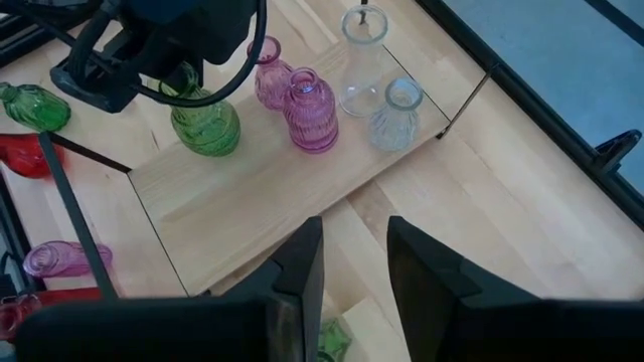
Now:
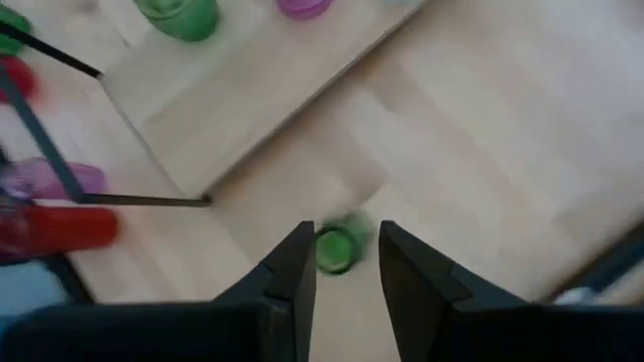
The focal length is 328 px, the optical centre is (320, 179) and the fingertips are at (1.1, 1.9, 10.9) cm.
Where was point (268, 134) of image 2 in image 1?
[272, 244]
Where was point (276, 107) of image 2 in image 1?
[280, 222]
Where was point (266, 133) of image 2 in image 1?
[271, 243]
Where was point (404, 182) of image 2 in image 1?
[380, 298]
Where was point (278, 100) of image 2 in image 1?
[283, 216]
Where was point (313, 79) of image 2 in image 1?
[314, 204]
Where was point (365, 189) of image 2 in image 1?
[347, 301]
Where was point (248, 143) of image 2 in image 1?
[254, 249]
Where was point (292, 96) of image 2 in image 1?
[295, 215]
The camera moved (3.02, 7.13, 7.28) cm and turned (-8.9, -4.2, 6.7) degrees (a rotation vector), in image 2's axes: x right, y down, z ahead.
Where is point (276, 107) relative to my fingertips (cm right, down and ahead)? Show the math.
Match in image 1: (280, 222)
Lens distortion: small
Corrected for the turn = (280, 222) rotated by (8.9, 4.2, -6.7) degrees = (307, 174)
Disparity in y = 174 - 107 = 67 px
Pixels from centre = 174 - 179 = -5 px
Depth = (focal length × move down - pixels from centre × move ahead) / disparity = (328 × 7.13 - (-5) × 7.28) / 67 = (2338.64 - (-36.4)) / 67 = 2375.04 / 67 = 35.4 cm
Right of the camera = (x - centre x) × depth / focal length = (276 - 320) × 35.4 / 328 = -4.7 cm
Down from the camera = (y - centre y) × depth / focal length = (107 - 179) × 35.4 / 328 = -7.8 cm
From the fingertips = (right, down, depth) - fingertips = (-4.7, -7.8, 35.4) - (1.1, 1.9, 10.9) = (-5.8, -9.7, 24.5) cm
If I closed now, would that point be between the fingertips? no
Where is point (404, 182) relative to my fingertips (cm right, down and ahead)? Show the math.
Match in image 1: (380, 298)
Lens distortion: small
Corrected for the turn = (380, 298) rotated by (8.9, 4.2, -6.7) degrees = (413, 236)
Disparity in y = 236 - 182 = 54 px
Pixels from centre = 236 - 179 = 57 px
Depth = (focal length × move down - pixels from centre × move ahead) / disparity = (328 × 7.13 - 57 × 7.28) / 54 = (2338.64 - 414.96) / 54 = 1923.68 / 54 = 35.6 cm
Right of the camera = (x - centre x) × depth / focal length = (404 - 320) × 35.6 / 328 = 9.1 cm
Down from the camera = (y - centre y) × depth / focal length = (182 - 179) × 35.6 / 328 = 0.3 cm
From the fingertips = (right, down, depth) - fingertips = (9.1, 0.3, 35.6) - (1.1, 1.9, 10.9) = (8.0, -1.6, 24.7) cm
If I closed now, would that point be between the fingertips? no
